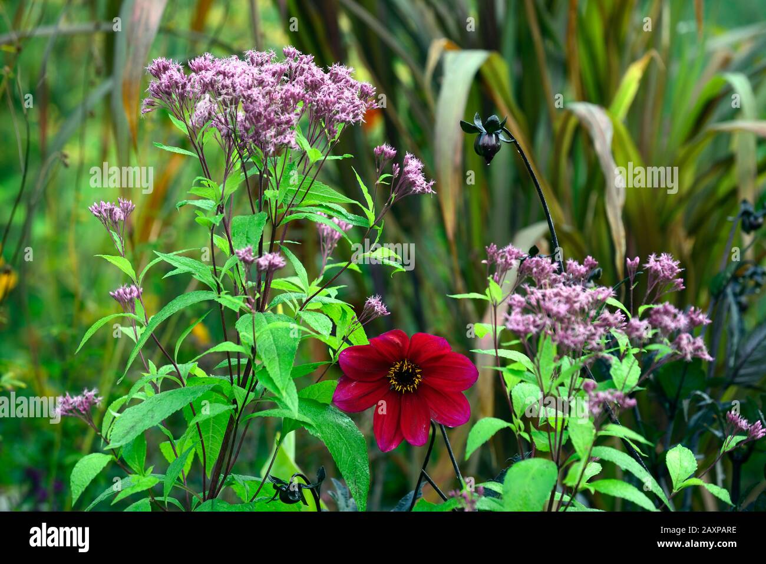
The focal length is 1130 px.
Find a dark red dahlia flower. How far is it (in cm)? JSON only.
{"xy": [406, 385], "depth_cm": 75.8}
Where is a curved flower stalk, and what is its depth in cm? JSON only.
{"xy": [491, 148], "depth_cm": 73.0}
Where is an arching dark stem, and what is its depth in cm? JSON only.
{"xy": [542, 201], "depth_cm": 74.8}
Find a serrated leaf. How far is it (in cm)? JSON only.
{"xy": [152, 413], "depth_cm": 67.3}
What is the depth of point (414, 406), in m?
0.753
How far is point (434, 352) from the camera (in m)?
0.751
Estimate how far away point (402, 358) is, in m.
0.756
